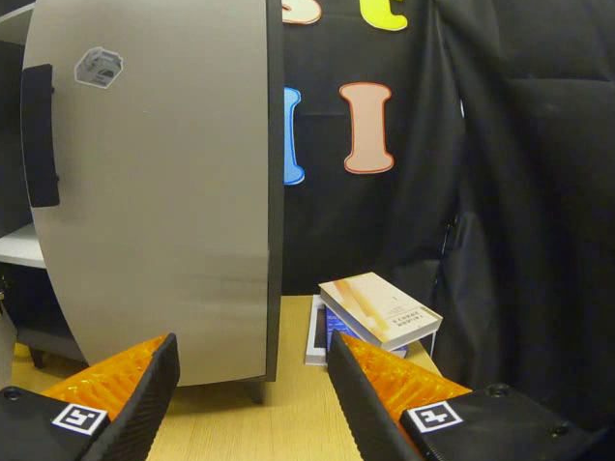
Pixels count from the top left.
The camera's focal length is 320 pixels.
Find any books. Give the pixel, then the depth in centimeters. (379, 310), 64 cm
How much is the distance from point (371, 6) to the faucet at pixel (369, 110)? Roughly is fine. Not in this picture.
